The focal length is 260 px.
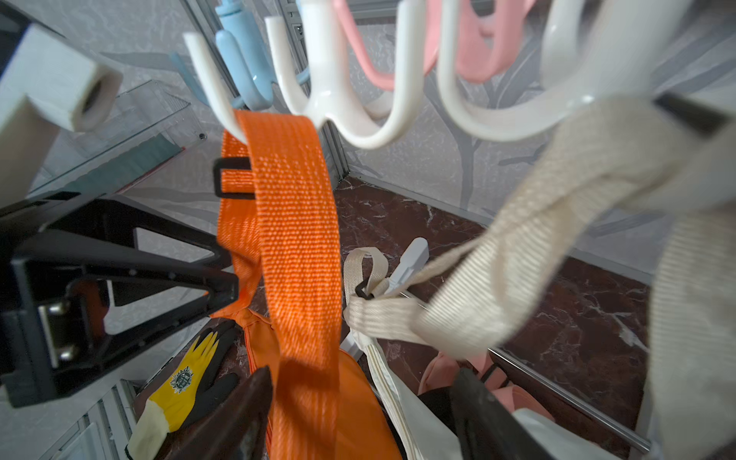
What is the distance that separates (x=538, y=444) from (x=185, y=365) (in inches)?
24.57

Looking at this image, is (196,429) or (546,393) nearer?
(546,393)

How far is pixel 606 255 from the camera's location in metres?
0.481

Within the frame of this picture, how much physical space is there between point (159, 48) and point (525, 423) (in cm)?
68.1

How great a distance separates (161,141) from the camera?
412mm

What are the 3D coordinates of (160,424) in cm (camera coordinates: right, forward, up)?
(-35.0, 45.2, -31.7)

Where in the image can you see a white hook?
(318,99)

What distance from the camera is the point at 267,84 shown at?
162mm

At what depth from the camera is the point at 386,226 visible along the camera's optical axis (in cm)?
63.5

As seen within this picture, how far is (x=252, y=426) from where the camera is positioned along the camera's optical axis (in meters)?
0.078

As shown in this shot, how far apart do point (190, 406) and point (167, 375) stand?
0.411 feet

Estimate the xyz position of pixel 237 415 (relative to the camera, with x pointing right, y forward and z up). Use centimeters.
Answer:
(-3.3, 7.1, -4.7)

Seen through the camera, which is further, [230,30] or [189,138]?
[189,138]

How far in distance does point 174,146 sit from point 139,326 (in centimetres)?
37.1

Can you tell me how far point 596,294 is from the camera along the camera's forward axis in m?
0.438

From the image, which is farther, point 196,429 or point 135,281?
point 196,429

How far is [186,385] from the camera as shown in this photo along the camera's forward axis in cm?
48.6

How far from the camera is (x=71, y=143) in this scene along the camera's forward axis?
390 millimetres
